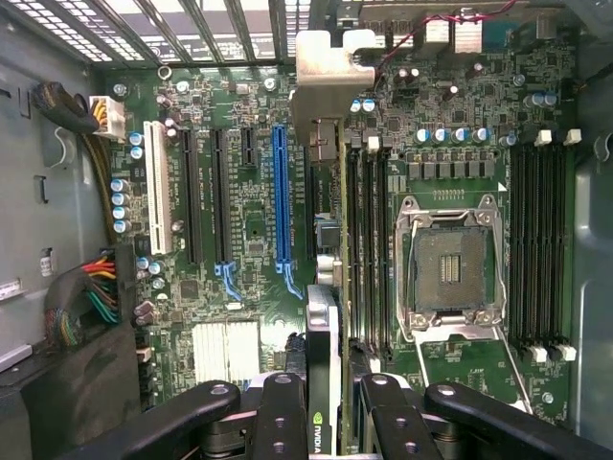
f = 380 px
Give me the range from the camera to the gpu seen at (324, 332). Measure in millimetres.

Somewhere near 134 millimetres.

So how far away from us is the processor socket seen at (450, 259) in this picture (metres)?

The depth is 0.263 metres.

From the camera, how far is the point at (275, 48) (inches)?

9.0 inches from the camera.

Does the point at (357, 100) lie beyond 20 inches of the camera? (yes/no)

No

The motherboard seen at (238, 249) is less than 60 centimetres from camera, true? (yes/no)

Yes

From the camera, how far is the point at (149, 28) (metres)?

Roughly 0.198 metres from the viewpoint.

